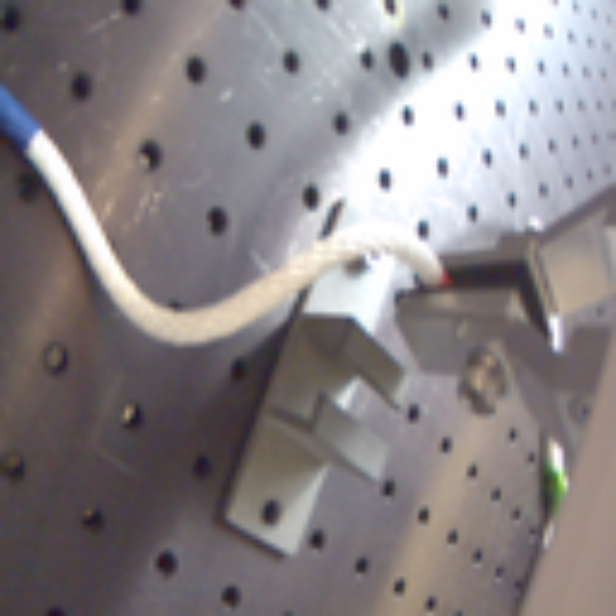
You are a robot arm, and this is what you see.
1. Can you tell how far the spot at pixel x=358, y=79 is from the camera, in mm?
Approximately 179 millimetres.
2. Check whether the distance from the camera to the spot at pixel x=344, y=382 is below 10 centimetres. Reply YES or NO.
NO
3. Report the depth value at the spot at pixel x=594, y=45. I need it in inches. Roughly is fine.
Depth: 12 inches.
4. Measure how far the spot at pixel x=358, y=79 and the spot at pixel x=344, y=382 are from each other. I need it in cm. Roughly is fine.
Roughly 8 centimetres.
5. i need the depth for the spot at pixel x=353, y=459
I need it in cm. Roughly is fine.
Around 14 centimetres.
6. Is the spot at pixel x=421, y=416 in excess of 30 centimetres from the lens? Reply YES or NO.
NO
